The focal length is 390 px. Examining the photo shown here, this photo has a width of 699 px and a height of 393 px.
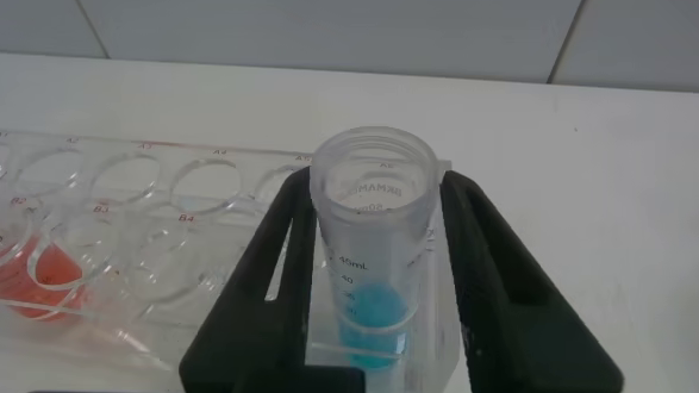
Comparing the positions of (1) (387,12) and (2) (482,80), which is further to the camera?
(2) (482,80)

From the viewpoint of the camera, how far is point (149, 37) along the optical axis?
1.121ft

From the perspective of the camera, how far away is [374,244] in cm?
9.9

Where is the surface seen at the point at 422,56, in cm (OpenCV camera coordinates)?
(6.0, -11.6, 32.0)

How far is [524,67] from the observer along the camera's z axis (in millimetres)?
314

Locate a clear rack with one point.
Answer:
(148, 183)

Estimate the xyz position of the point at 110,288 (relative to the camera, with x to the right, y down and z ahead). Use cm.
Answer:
(-12.2, 4.7, 19.4)

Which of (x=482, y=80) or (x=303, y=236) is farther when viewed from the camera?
(x=482, y=80)

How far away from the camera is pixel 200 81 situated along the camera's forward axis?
33.7cm

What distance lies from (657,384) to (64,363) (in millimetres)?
273

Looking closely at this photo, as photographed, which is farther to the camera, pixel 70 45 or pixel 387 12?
pixel 70 45

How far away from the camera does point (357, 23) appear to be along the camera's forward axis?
1.008 ft

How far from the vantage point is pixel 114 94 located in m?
0.330

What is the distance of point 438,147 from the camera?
0.902 feet

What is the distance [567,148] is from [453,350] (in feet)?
0.567

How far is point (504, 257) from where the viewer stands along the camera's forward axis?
0.288 feet

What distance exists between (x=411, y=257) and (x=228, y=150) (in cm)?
20.3

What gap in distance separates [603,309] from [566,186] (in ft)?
0.274
